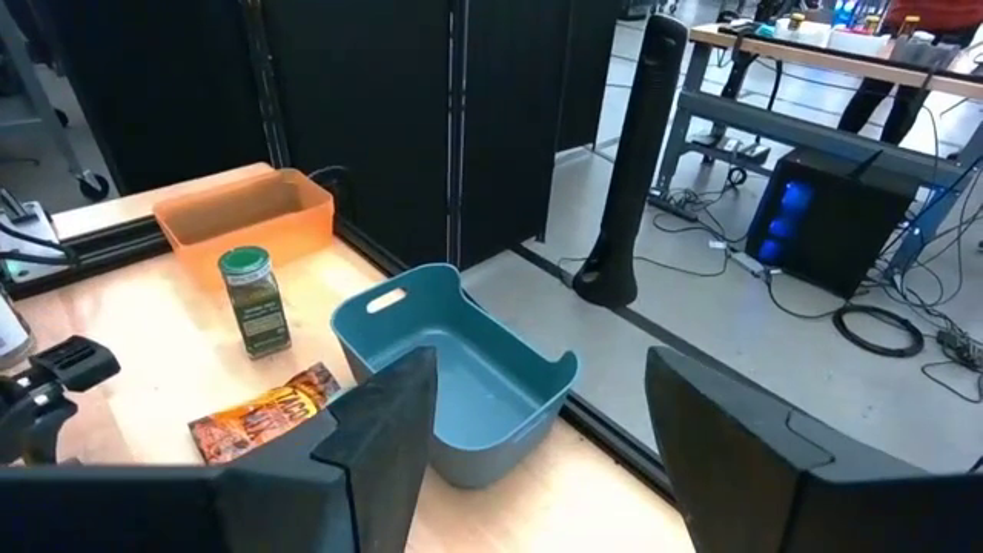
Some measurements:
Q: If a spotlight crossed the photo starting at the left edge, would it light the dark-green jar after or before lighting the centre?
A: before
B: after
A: A
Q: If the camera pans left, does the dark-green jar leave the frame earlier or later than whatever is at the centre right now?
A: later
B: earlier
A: A
